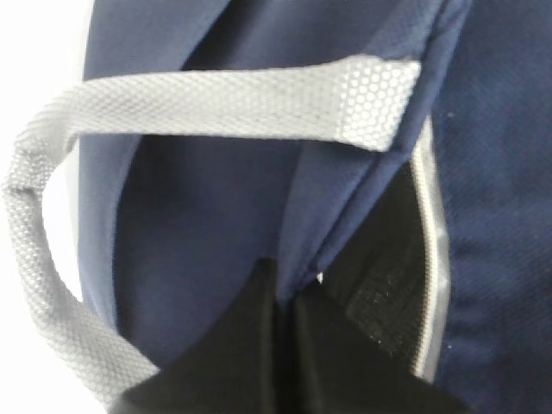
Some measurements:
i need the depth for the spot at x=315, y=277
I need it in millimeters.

The depth is 103 mm.

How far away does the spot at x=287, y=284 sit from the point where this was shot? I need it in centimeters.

It's about 10.1 cm away.

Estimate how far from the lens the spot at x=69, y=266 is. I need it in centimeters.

Looks like 26.7 cm.

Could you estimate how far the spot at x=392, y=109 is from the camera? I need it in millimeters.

Somewhere near 96 mm.

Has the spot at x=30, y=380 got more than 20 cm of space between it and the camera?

yes

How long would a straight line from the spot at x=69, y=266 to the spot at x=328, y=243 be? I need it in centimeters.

It comes to 22.0 cm.

